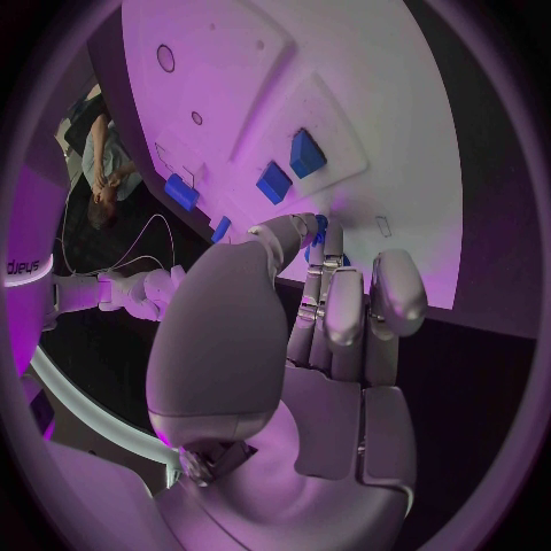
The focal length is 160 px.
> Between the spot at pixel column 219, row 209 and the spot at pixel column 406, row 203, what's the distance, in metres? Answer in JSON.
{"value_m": 0.258}
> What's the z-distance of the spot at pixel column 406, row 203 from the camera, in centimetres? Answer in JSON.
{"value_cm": 7.8}
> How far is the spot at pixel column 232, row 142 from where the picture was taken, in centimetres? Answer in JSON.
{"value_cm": 11.0}
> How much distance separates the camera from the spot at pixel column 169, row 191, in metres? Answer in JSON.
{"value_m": 0.226}
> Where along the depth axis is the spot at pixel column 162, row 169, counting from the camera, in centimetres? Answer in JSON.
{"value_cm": 24.2}
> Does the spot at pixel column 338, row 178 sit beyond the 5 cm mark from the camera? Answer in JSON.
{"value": true}
